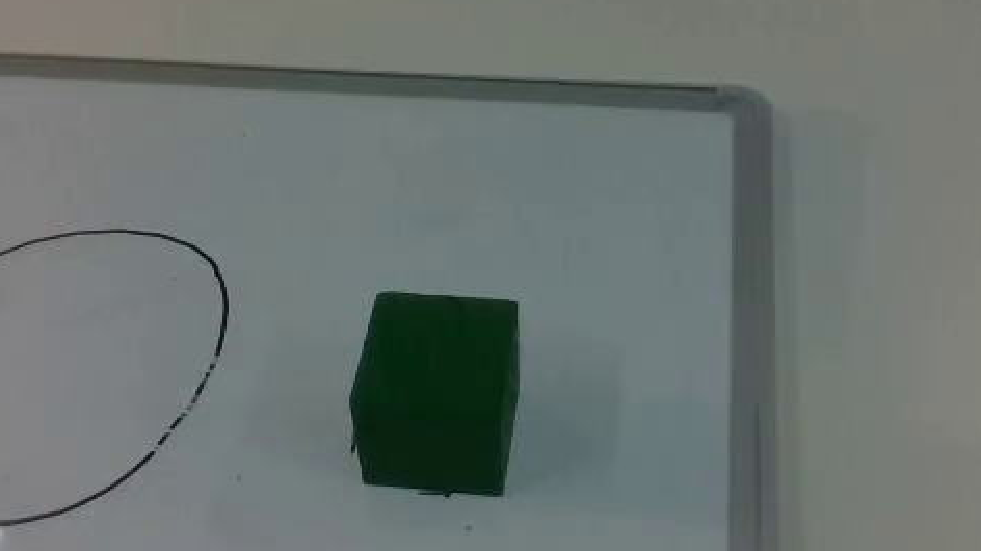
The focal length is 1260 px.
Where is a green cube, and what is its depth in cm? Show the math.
Pixel: (441, 394)
Edge pixels: (427, 494), (441, 295)
Size in the image = √((441 - 427)² + (494 - 295)²) = 199 px
Real size ≈ 6.8 cm
Depth = focal length · real size / size in the image = 1260 · 6.8 / 199 = 43.1 cm
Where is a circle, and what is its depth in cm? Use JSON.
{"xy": [55, 373], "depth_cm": 47.5}
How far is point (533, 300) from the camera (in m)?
0.49
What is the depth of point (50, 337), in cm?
48.7
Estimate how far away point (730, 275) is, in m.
0.49
